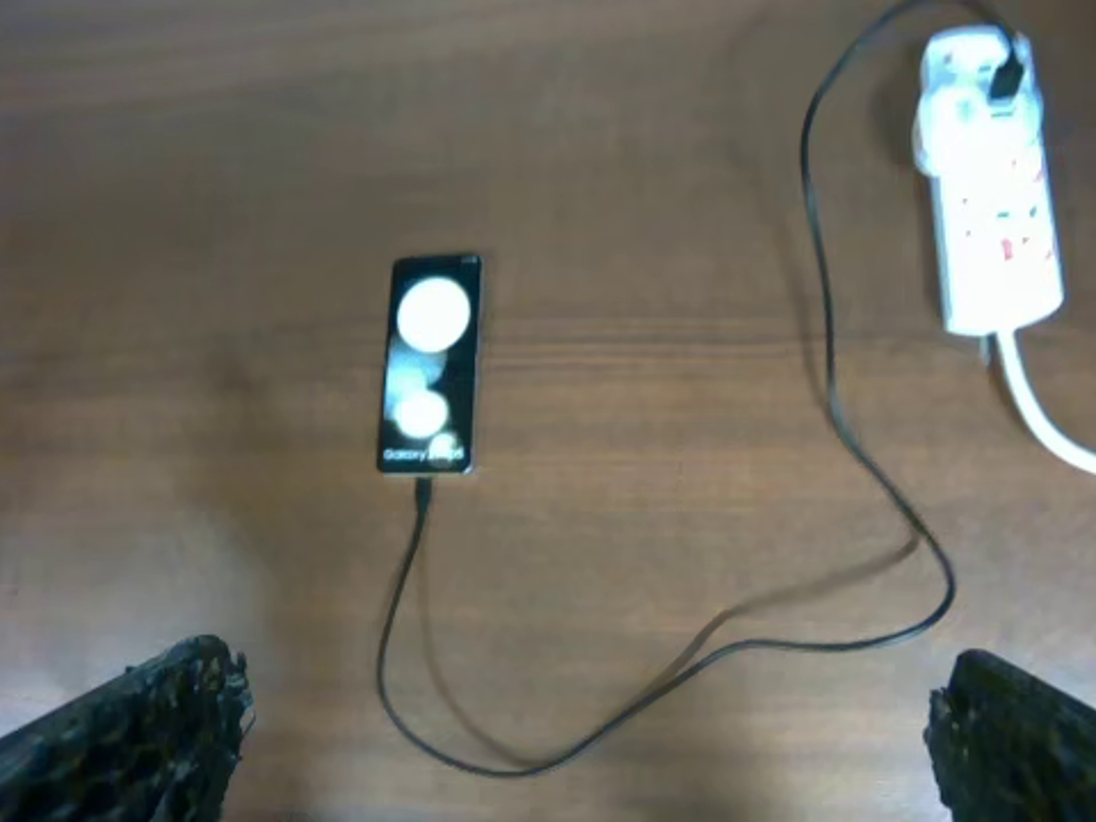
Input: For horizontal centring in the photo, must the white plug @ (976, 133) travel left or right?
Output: left
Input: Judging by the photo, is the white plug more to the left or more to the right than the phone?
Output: right
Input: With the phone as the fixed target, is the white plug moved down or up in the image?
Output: down
